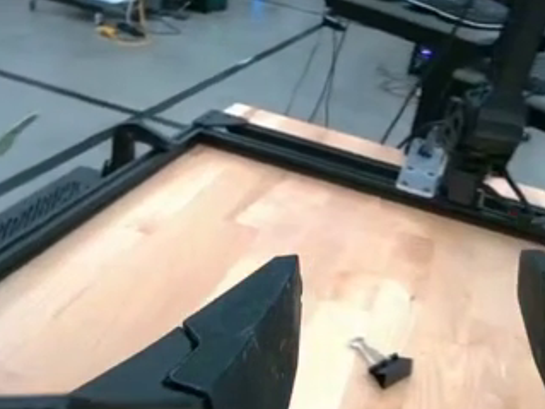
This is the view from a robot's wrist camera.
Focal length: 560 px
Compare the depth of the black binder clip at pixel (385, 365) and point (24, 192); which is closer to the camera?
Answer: The black binder clip at pixel (385, 365).
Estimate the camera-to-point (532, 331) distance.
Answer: 0.1 metres.
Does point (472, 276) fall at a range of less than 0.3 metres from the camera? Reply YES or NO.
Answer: NO.
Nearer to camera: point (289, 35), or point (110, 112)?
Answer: Point (110, 112).
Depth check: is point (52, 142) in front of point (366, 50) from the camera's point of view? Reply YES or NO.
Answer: YES.
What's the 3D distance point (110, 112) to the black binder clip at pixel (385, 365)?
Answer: 2.8 metres.
